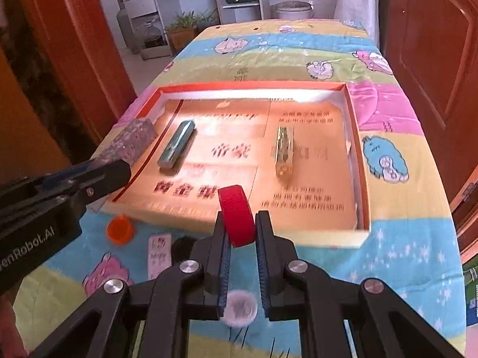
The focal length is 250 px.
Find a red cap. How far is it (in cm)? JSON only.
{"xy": [234, 206], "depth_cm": 10.0}
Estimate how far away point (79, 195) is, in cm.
10.1
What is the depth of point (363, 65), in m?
0.415
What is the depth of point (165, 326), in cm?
4.7
